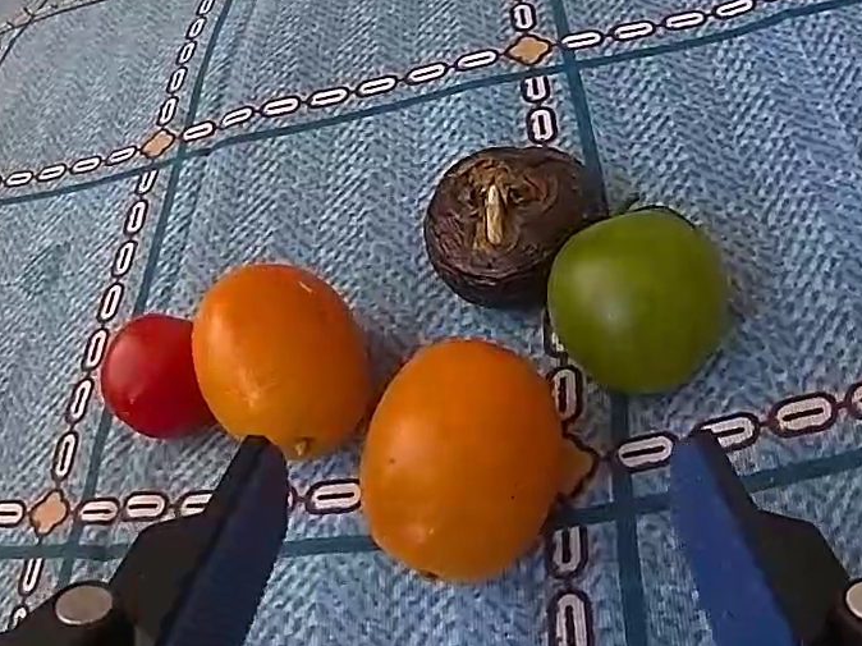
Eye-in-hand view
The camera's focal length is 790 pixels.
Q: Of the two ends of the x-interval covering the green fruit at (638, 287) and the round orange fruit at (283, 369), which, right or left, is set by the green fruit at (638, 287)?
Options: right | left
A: right
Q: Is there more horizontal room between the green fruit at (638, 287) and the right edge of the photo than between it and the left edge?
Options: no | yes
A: no
